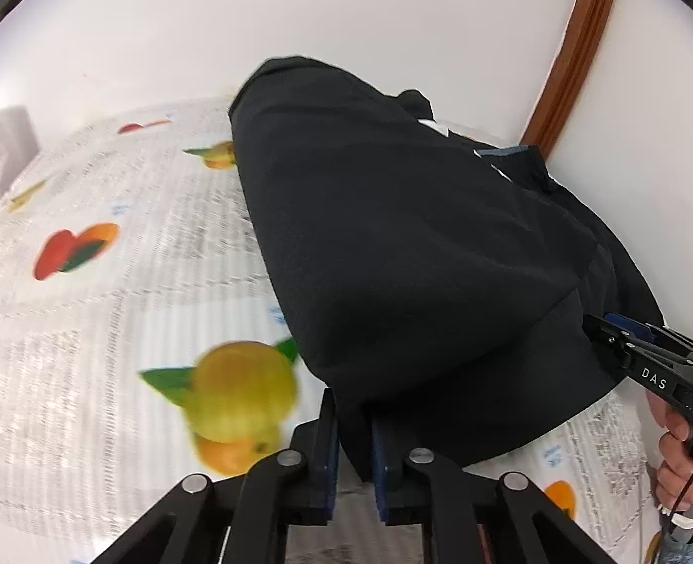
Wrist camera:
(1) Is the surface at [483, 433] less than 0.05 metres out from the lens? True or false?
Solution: False
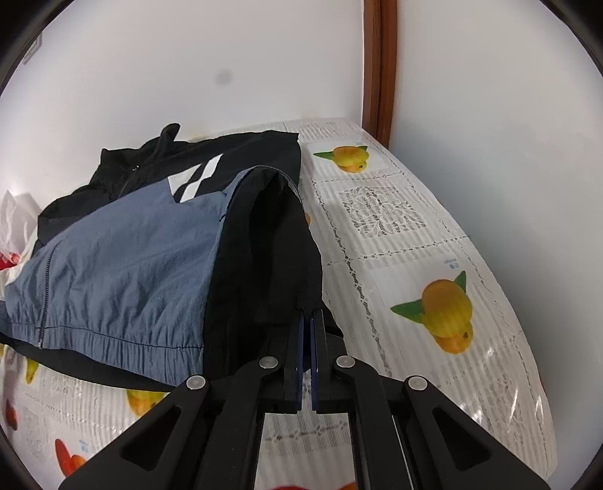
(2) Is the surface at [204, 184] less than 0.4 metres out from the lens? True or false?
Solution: True
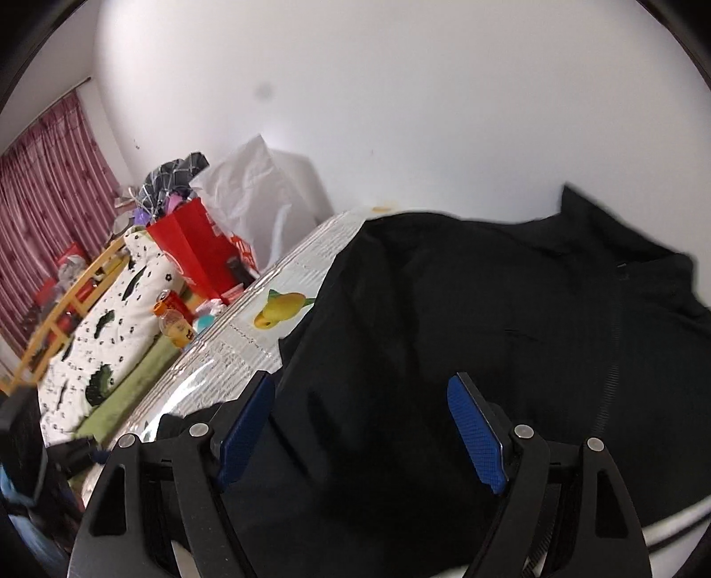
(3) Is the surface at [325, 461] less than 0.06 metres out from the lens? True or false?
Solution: False
